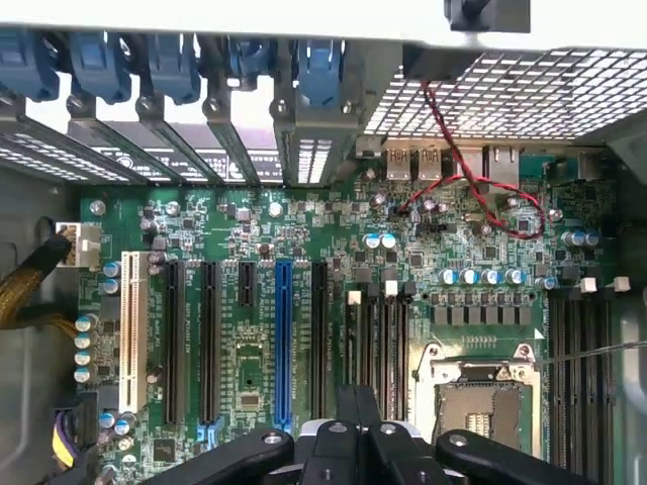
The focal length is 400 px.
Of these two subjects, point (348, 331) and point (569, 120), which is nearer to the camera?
point (569, 120)

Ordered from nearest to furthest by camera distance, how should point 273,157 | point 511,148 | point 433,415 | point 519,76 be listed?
point 519,76, point 273,157, point 511,148, point 433,415

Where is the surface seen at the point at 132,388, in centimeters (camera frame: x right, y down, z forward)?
(-10.0, 7.5, 20.8)

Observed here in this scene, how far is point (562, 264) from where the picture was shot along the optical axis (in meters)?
0.24

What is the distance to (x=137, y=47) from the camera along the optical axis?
11.0cm

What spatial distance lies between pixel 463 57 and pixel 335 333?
170 mm

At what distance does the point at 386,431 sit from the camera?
107 mm

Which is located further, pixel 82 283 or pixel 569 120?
pixel 82 283

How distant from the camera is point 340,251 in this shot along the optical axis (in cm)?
23.3

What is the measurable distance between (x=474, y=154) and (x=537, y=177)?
0.06 metres

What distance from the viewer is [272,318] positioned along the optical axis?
0.751 ft

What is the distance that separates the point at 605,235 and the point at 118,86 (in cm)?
27.0

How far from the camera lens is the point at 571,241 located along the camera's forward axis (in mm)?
235

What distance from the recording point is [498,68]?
0.417ft

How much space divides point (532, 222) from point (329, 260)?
0.13 m

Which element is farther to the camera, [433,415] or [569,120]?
[433,415]

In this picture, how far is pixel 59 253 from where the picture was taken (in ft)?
0.56

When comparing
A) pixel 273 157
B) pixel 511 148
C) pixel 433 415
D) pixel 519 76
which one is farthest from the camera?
pixel 433 415

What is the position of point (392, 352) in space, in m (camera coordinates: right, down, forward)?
(0.040, 0.061, 0.230)

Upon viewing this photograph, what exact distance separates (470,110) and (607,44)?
81mm

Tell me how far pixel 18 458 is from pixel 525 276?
0.911 ft

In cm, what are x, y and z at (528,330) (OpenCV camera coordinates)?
(12.4, 5.1, 23.8)

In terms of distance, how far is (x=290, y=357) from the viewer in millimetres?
222
